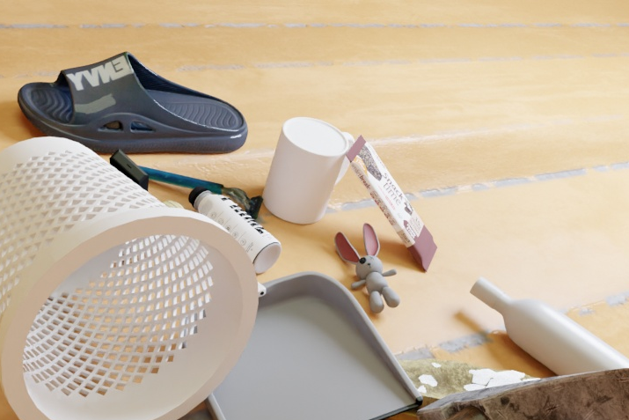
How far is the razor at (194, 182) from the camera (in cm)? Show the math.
Edges: (140, 167), (259, 210)
Real size parallel to the image plane: about 13.8 cm
Size in the image = sqrt((259 - 140)^2 + (210 - 167)^2) = 127 px
Focal length: about 810 px
Depth = focal length * real size / size in the image = 810 * 13.8 / 127 = 88.0 cm
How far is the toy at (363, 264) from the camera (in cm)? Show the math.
Edges: (364, 223), (394, 307)
Real size parallel to the image plane: about 9.2 cm
Size in the image = sqrt((394 - 364)^2 + (307 - 223)^2) = 89 px
Depth = focal length * real size / size in the image = 810 * 9.2 / 89 = 83.7 cm
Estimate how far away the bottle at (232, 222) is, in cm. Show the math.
Edges: (198, 187), (274, 265)
Real size parallel to the image plane: about 11.1 cm
Size in the image = sqrt((274 - 198)^2 + (265 - 187)^2) = 109 px
Depth = focal length * real size / size in the image = 810 * 11.1 / 109 = 82.5 cm
